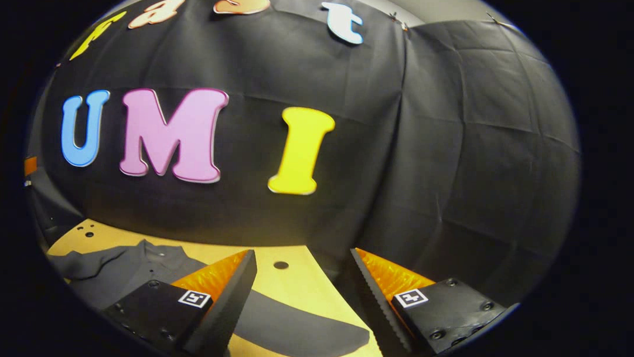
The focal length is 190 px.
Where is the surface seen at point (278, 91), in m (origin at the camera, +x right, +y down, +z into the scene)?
(-0.106, -0.283, 0.481)

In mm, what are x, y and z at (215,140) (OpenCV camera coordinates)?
(-304, -127, 495)

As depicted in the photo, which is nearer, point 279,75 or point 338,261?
point 279,75

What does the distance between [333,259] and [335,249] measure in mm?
76

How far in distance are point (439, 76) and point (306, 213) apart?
2.933 ft

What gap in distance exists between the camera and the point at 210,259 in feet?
1.857

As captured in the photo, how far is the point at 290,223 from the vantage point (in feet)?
2.380

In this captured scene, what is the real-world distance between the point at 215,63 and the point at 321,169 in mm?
532

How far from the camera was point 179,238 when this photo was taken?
20.53 inches

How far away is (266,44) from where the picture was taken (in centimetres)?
36.1

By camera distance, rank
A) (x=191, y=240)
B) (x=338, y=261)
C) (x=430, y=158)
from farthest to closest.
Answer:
(x=338, y=261), (x=430, y=158), (x=191, y=240)

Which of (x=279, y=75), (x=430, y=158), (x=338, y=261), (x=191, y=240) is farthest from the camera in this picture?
(x=338, y=261)

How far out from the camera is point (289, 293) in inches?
22.67

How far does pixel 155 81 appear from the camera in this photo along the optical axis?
27.7cm

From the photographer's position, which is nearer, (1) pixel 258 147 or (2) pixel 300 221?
(1) pixel 258 147

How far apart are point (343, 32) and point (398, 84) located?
1.157 feet

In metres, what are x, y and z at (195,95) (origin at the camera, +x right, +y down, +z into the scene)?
(-0.331, -0.261, 0.391)

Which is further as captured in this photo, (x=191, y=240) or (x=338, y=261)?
(x=338, y=261)

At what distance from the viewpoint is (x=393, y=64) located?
0.587 m

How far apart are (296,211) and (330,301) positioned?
0.419 m

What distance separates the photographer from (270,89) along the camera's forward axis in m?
0.470

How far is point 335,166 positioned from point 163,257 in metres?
0.790

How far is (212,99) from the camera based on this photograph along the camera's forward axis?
0.429 m
